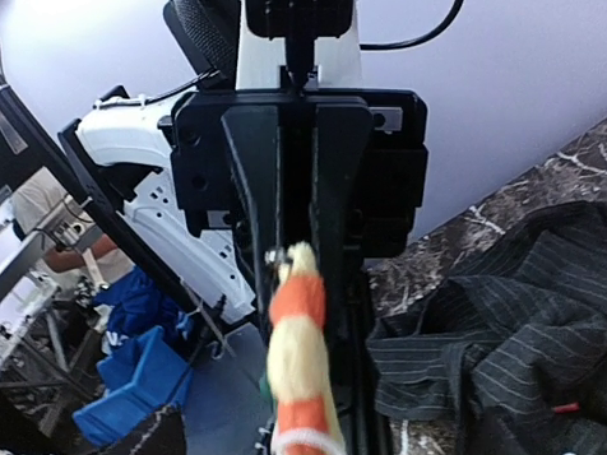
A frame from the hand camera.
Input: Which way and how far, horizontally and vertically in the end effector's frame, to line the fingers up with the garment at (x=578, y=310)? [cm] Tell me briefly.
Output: It's 20.5 centimetres right and 12.4 centimetres down.
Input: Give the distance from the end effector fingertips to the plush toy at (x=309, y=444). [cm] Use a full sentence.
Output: From the end effector fingertips to the plush toy at (x=309, y=444) it is 2.3 centimetres.
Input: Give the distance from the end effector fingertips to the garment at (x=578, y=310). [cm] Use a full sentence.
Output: From the end effector fingertips to the garment at (x=578, y=310) it is 30.5 centimetres.
